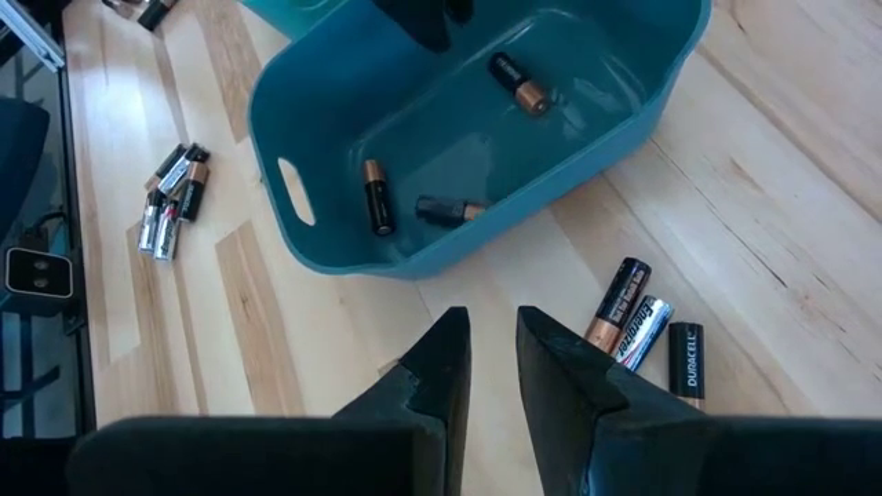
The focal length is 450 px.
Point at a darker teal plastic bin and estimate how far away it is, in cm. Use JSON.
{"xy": [360, 98], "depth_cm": 28.8}
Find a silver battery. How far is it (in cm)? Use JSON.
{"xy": [648, 323], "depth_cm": 20.4}
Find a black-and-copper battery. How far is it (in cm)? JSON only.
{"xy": [531, 97], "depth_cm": 26.0}
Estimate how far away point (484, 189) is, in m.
0.265
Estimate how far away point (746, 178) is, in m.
0.216
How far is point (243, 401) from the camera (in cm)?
29.1
